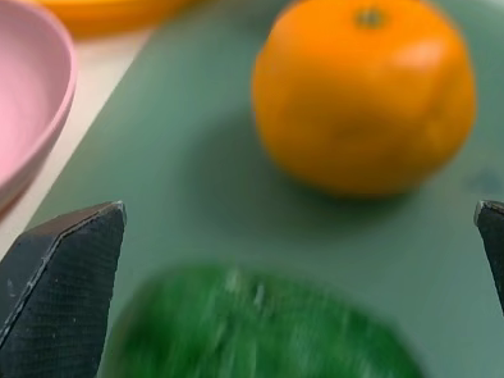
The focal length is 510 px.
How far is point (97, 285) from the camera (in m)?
0.088
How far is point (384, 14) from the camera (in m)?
0.159
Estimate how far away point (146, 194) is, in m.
0.188
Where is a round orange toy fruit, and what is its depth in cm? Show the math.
Location: (362, 83)
Opposite edges: (252, 89), (473, 89)
Size in pixels = 473 - 252 = 221 px
True size ≈ 6.9 cm
Depth = focal length · true size / size in pixels = 510 · 6.9 / 221 = 15.9 cm
